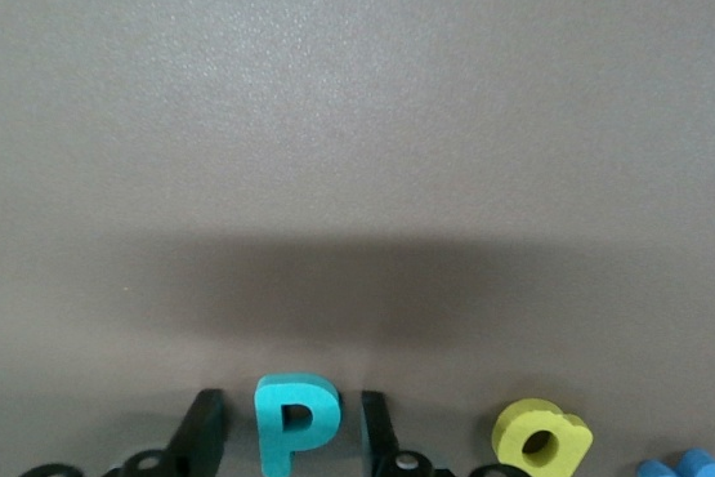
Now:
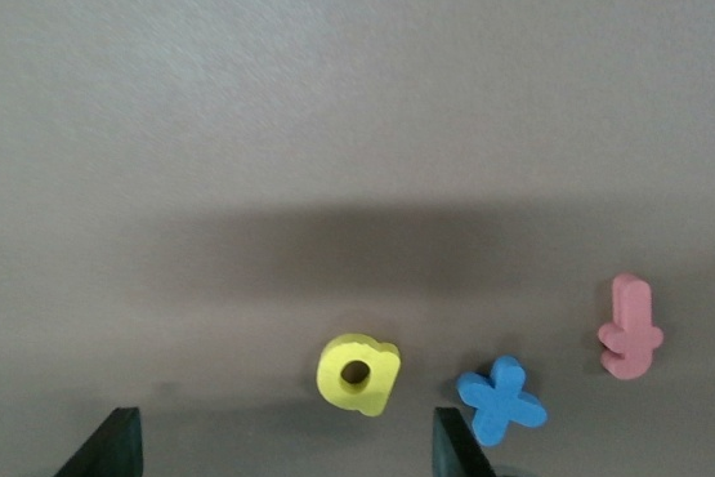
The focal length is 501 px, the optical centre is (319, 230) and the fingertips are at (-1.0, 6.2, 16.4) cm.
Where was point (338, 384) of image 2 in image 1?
[520, 453]
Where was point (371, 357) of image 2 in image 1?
[562, 430]
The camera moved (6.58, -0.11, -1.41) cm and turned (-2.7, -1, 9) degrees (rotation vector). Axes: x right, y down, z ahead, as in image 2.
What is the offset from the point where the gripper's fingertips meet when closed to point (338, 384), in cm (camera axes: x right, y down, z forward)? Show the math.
Match in image 1: (520, 453)
Lens distortion: small
Corrected for the turn = (520, 453) rotated by (2.7, 1, -9) degrees = (557, 393)
Parallax in x = 557 - 338 = 219 px
Pixels from centre = 557 - 319 = 238 px
Depth = (focal length * move right - pixels from centre * move ahead) / parallax = (501 * 6.58 - 238 * (-1.41)) / 219 = (3296.58 - (-335.58)) / 219 = 3632.16 / 219 = 16.6 cm
Right of the camera = (x - centre x) * depth / focal length = (338 - 319) * 16.6 / 501 = 0.6 cm
Down from the camera = (y - centre y) * depth / focal length = (384 - 230) * 16.6 / 501 = 5.1 cm
Offset = (right, down, depth) - fingertips = (0.6, 5.1, 16.6) - (-1.0, 6.2, 16.4) = (1.6, -1.1, 0.2) cm
Between the fingers? maybe
